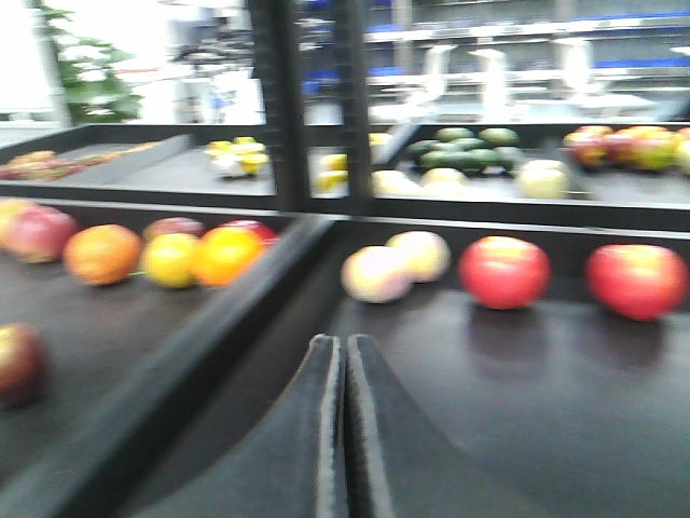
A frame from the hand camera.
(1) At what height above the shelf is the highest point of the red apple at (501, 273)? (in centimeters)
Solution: It reaches 7.9 cm.
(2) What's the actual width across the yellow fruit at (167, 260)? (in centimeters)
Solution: About 7.2 cm, judging by the image.
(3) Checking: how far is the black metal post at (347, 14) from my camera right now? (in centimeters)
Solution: Somewhere near 76.0 cm.
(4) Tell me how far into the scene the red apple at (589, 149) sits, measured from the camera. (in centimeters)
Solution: Depth: 123.6 cm.
